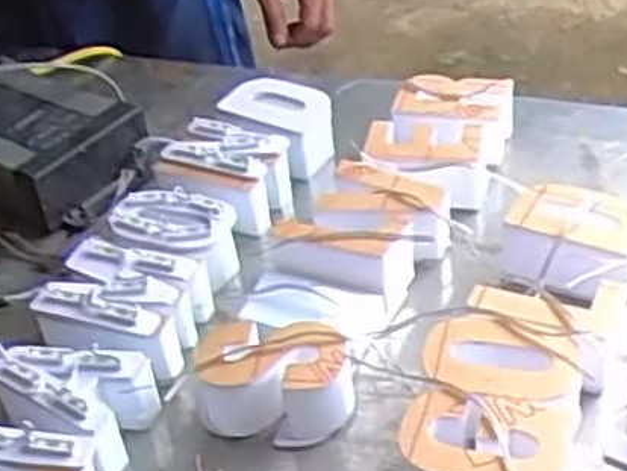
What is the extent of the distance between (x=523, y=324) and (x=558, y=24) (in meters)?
1.977

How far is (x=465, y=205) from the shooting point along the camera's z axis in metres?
0.716

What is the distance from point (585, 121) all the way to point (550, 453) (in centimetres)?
37.1

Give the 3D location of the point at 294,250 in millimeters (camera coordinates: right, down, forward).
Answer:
(-12, 10, 646)

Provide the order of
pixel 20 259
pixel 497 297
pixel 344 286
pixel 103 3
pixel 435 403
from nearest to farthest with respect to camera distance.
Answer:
pixel 435 403, pixel 497 297, pixel 344 286, pixel 20 259, pixel 103 3

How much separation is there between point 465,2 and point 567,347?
2.139 meters

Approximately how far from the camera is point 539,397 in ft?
1.728

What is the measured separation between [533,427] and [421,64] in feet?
6.420

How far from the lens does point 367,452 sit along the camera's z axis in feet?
1.835

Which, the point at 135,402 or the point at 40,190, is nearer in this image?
the point at 135,402

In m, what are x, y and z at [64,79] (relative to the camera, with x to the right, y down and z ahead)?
(-0.203, -0.127, 0.825)

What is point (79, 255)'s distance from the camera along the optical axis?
65.0 centimetres

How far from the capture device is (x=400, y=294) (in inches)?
25.15

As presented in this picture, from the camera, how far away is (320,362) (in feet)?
1.831

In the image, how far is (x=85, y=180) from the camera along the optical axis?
75.3 centimetres

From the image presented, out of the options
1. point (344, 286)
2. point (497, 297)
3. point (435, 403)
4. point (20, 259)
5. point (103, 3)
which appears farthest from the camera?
point (103, 3)

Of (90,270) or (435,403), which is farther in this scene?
(90,270)

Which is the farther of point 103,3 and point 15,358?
point 103,3

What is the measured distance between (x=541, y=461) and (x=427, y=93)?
1.126ft

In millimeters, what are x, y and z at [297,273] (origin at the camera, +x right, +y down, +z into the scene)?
(-10, 24, 650)

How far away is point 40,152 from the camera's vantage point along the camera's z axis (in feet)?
2.446

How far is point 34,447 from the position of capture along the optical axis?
529mm

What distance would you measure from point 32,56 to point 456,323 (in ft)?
1.872
